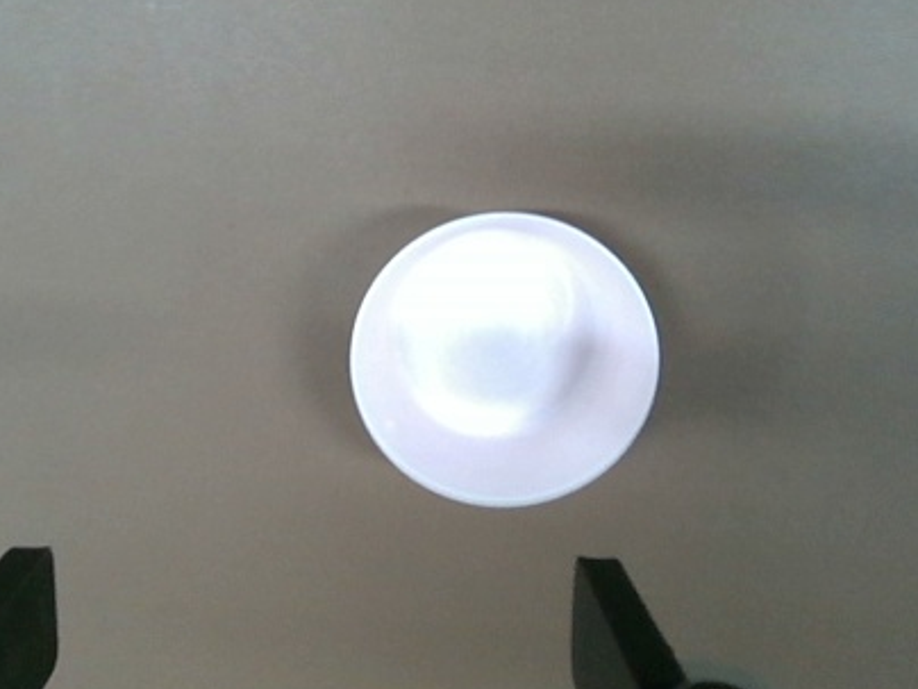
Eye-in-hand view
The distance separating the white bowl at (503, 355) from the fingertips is 226 mm.
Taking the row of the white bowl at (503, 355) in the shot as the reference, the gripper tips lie below it.
